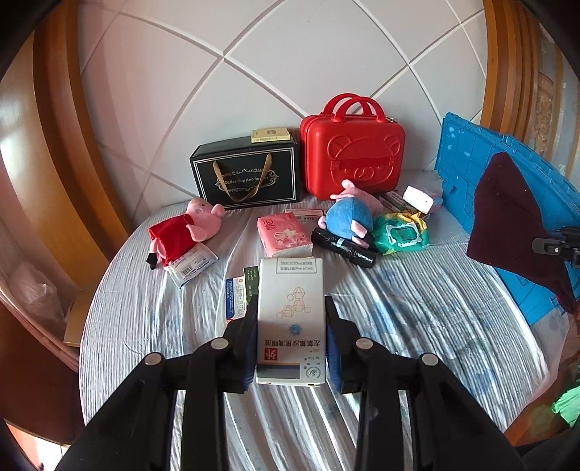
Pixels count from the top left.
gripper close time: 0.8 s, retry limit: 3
Input: Please report the distance between the lens and the black roll seen at 344,247. Answer in mm. Just the number.
Output: 457
Input: I need to know: is the green wipes pack seen at 398,236 over 620mm from the camera? (Y/N)
Output: N
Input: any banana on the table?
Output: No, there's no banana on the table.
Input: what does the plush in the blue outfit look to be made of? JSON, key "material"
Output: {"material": "soft fabric"}
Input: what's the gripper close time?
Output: The gripper close time is 0.8 s.
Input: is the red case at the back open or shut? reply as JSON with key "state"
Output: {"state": "shut"}
